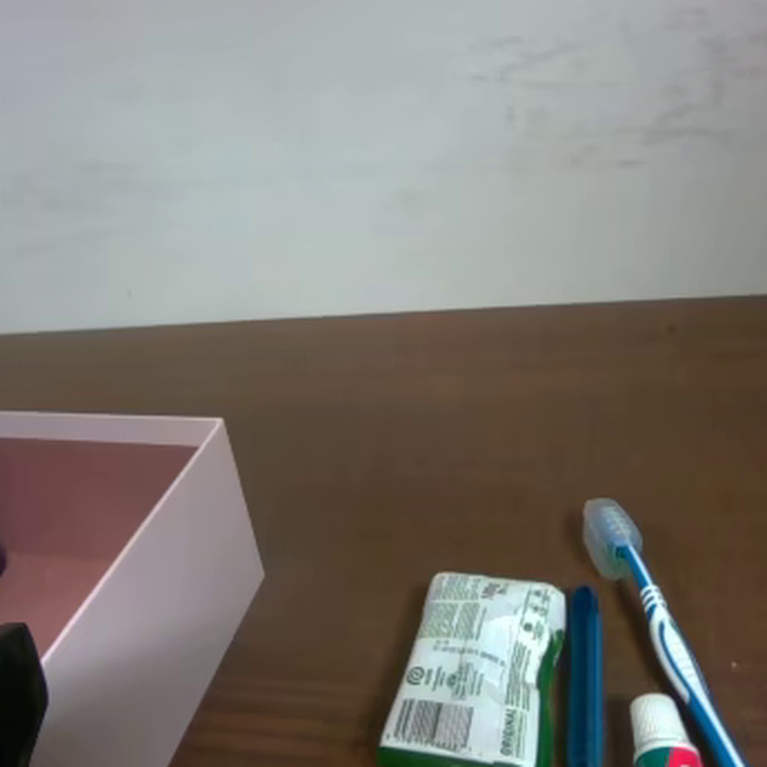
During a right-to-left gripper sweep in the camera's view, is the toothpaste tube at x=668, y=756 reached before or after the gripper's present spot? before
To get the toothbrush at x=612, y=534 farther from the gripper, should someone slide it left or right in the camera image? right
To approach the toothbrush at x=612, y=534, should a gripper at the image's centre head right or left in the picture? right
